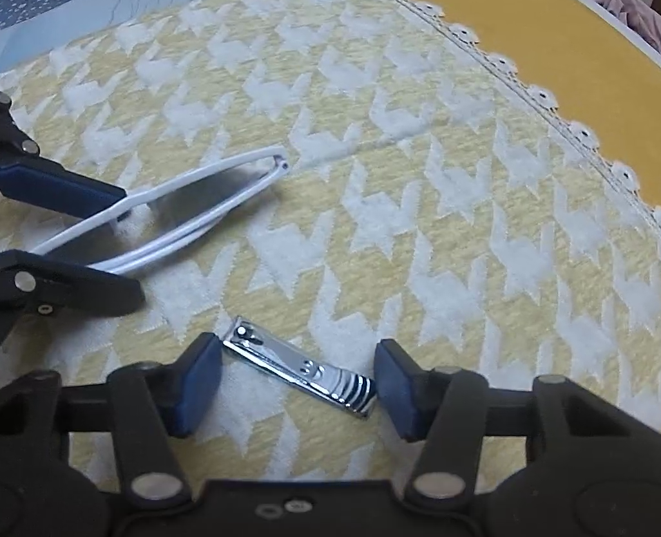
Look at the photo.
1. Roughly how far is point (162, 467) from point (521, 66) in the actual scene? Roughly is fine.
The distance from point (162, 467) to point (521, 66) is 12 inches.
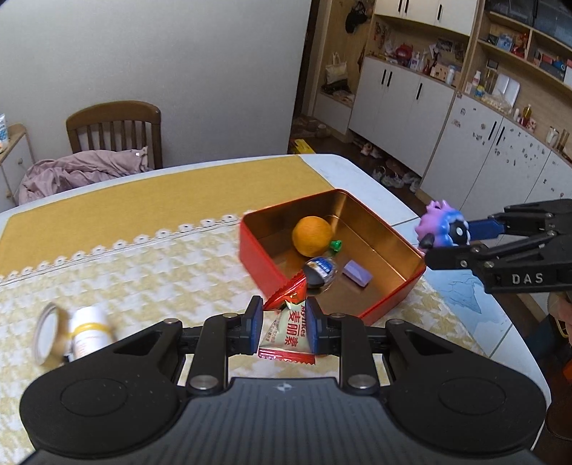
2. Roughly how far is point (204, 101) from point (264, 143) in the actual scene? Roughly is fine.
The distance from point (204, 101) to point (264, 143) is 16 inches.
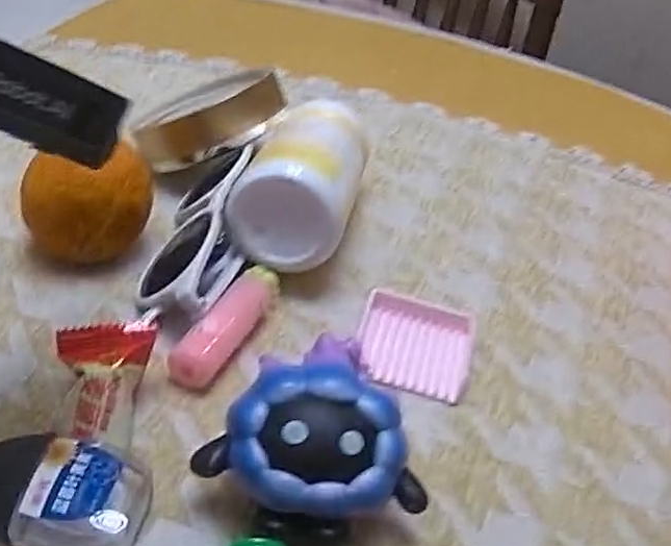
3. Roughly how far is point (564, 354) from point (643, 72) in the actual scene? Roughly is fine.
The distance from point (564, 354) to point (643, 72) is 44 inches.
